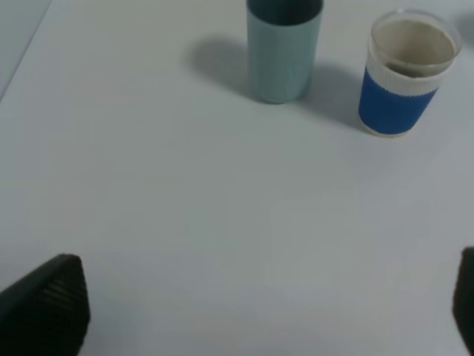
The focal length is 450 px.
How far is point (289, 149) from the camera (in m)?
0.425
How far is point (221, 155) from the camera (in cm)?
42.3
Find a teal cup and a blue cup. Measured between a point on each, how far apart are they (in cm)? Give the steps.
Teal cup: pixel (278, 67), depth ≈ 42.4 cm
Blue cup: pixel (413, 46), depth ≈ 38.9 cm
Difference in the image plane ≈ 11.2 cm
Depth difference = 42.4 − 38.9 = 3.5 cm
Distance = √(difference in the image plane² + depth difference²) = √(11.2² + 3.5²) = 11.7 cm
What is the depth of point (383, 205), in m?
0.390
